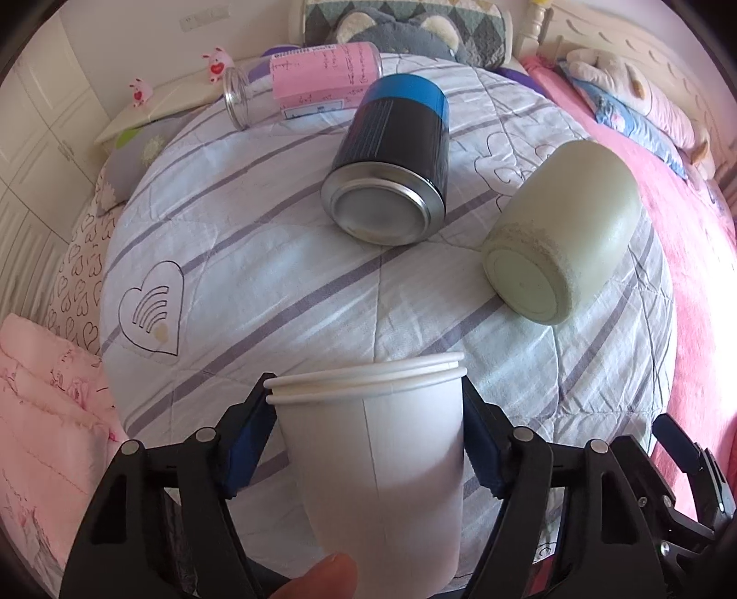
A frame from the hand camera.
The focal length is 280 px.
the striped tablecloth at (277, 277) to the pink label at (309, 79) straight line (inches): 7
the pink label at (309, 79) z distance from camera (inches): 7
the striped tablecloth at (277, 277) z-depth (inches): 6
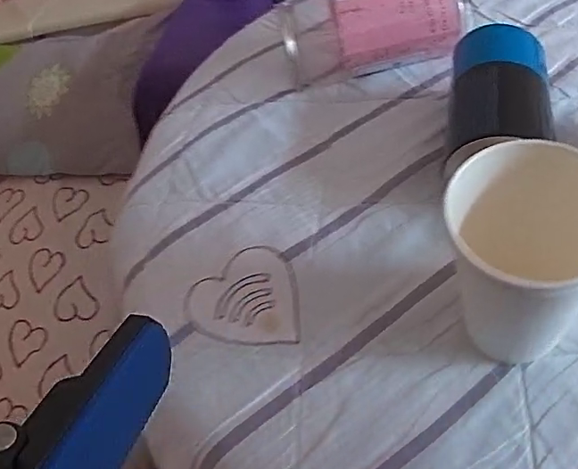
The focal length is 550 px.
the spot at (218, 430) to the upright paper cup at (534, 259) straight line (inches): 7
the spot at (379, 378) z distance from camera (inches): 10
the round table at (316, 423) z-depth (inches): 10
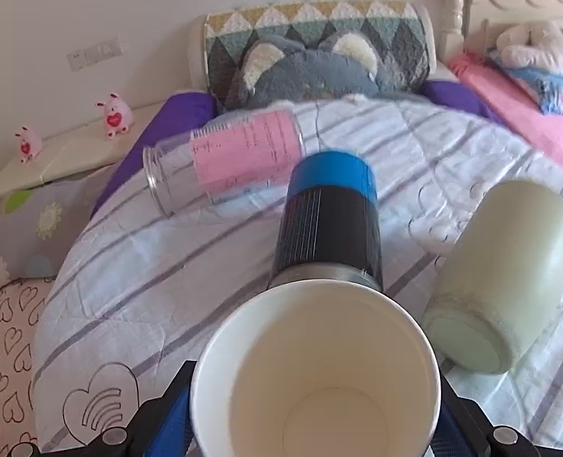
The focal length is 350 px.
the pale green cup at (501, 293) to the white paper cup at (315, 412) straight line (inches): 4
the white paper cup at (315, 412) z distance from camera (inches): 5
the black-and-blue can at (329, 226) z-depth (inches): 7
